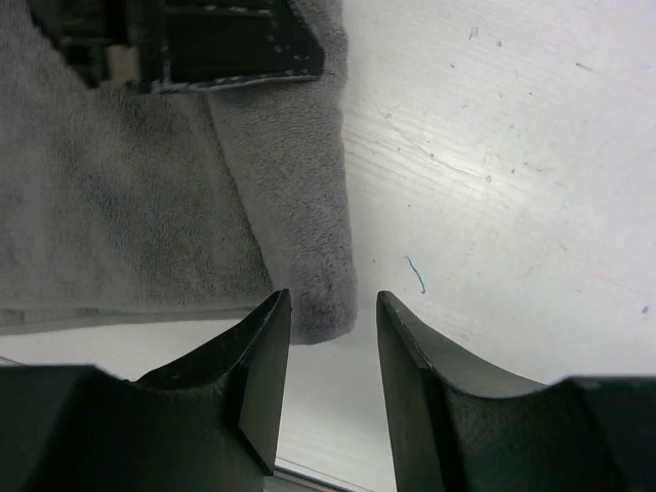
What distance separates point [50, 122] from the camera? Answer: That's 201 millimeters.
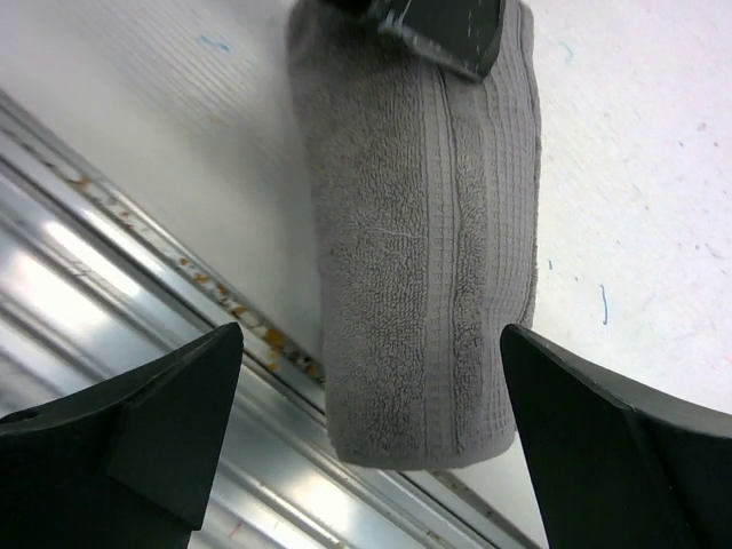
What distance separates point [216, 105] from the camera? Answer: That's 216 millimeters.
